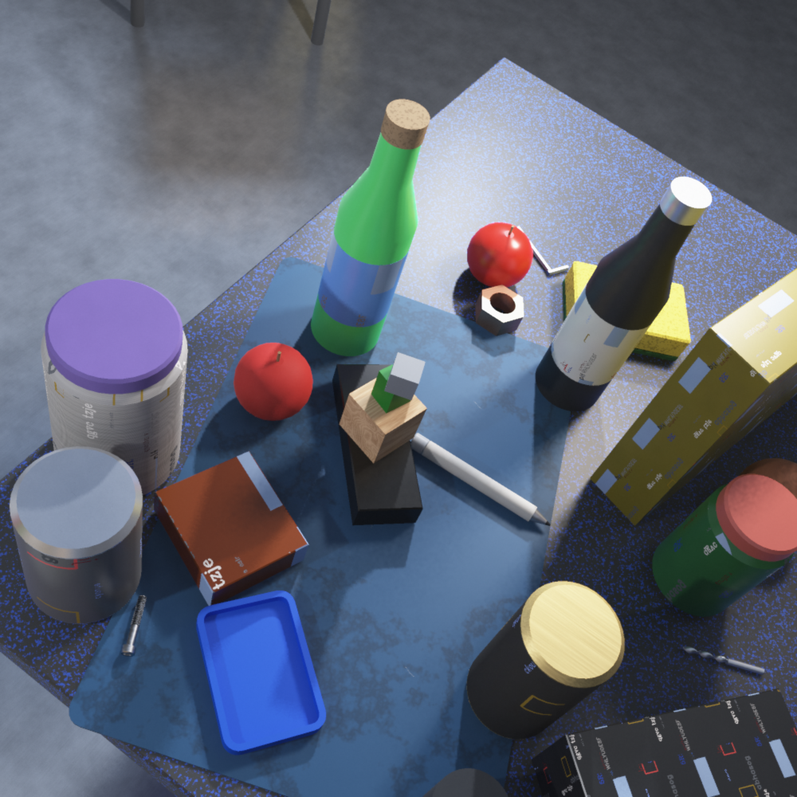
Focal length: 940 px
How far is the nut at x=502, y=302 from where the picture was taken?
=> 85.6 centimeters
What distance is there between the surface at x=787, y=430 and the bottle at x=619, y=302?
=> 26.9 centimeters
Tell me the distance between the nut at x=502, y=302 and the jar at x=728, y=545.
=> 30.9 centimeters
Answer this for the image: the bottle at x=619, y=302 closer to the camera than the surface at x=687, y=73? True or false?
=> true
distance camera the jar at x=728, y=545
=> 65.3 centimeters
Find the depth of the surface at x=787, y=430.
=> 86.1 centimeters
